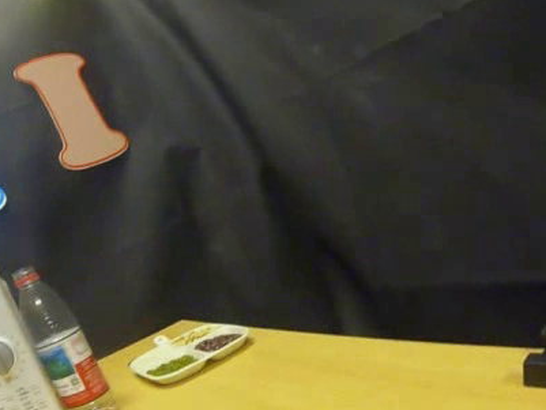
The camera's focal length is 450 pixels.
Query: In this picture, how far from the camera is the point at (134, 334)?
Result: That's 757 millimeters.
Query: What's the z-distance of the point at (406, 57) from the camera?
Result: Its depth is about 621 millimeters.
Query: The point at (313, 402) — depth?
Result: I'd estimate 353 millimeters.
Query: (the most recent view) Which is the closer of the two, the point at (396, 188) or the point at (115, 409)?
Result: The point at (115, 409) is in front.
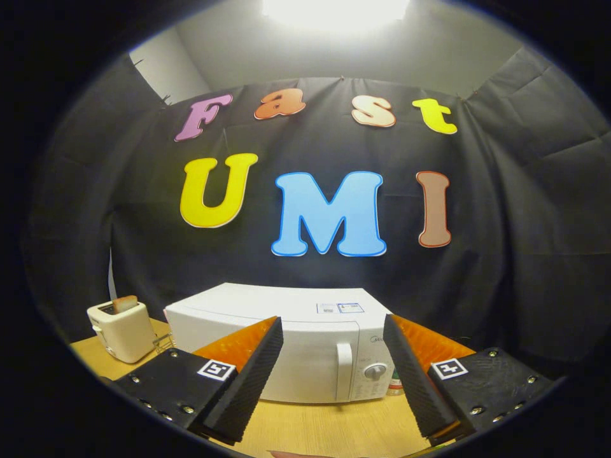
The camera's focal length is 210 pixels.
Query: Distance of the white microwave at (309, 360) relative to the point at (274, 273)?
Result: ~389 millimeters
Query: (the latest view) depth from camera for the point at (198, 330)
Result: Somewhere near 275 millimeters.
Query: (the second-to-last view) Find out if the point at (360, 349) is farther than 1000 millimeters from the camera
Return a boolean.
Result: false
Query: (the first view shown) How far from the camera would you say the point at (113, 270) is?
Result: The point at (113, 270) sits about 771 millimeters away.
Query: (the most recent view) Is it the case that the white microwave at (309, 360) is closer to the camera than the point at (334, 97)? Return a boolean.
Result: true
